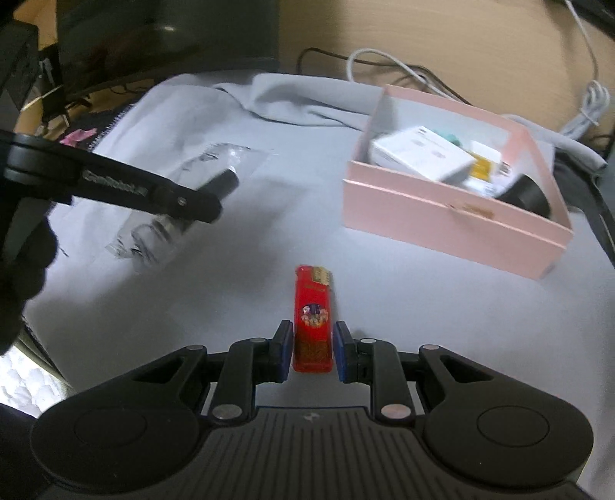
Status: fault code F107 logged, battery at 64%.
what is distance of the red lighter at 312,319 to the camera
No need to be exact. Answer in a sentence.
The red lighter at 312,319 is at a depth of 158 millimeters.
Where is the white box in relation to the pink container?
The white box is in the pink container.
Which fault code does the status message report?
Fault code F107
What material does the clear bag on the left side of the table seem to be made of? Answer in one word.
Plastic
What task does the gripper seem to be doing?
It seems to be reaching to pick up the small red object from the table.
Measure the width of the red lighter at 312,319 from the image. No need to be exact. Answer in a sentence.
A grasp on the red lighter at 312,319 requires a jaw opening of about 21 millimeters.
